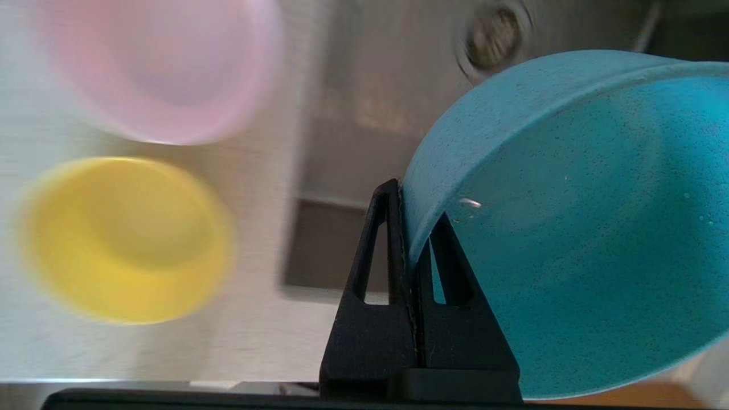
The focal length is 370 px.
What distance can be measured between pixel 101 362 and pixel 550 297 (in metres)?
0.349

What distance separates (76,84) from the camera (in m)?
0.202

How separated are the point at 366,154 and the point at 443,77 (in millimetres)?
149

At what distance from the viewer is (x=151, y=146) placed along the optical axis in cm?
24.7

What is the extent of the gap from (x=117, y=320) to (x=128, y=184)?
0.303ft

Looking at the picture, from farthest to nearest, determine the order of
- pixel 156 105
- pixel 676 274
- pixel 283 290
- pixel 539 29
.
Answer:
1. pixel 539 29
2. pixel 283 290
3. pixel 156 105
4. pixel 676 274

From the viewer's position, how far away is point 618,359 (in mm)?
130

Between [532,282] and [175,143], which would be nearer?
[532,282]

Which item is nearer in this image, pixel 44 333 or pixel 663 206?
pixel 663 206

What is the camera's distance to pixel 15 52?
209 millimetres

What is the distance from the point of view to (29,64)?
0.698ft

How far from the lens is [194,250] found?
0.276 metres

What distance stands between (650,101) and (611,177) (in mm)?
32

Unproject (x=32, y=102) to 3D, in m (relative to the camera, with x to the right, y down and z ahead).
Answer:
(-0.207, -0.066, 0.222)

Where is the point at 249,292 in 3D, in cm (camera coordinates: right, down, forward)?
(-10.3, 7.1, 31.6)

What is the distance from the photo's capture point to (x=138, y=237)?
0.266m

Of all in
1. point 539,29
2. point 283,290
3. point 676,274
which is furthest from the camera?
point 539,29

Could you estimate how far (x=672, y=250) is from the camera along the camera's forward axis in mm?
134

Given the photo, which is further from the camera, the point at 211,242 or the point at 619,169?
the point at 211,242

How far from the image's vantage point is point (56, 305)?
276mm

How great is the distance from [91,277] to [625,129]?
0.318m

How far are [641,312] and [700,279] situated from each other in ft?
0.070

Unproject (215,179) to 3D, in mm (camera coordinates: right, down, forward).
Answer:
(-112, -23, 267)
